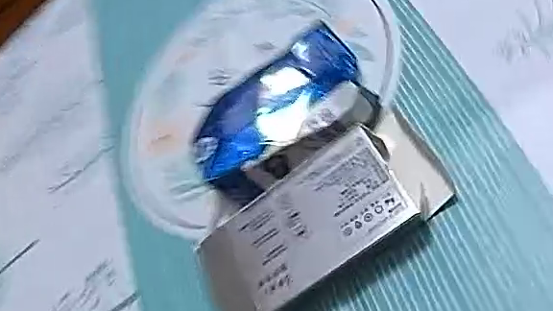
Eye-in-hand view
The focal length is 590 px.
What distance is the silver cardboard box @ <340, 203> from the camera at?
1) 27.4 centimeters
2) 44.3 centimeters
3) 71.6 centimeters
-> 1)
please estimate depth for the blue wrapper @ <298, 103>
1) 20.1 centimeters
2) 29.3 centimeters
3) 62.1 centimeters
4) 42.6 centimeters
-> 2)
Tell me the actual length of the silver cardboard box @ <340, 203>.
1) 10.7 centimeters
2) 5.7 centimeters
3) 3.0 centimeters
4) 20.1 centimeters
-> 1)
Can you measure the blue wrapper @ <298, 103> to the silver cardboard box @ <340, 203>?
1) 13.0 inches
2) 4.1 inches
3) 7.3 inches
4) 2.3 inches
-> 4)
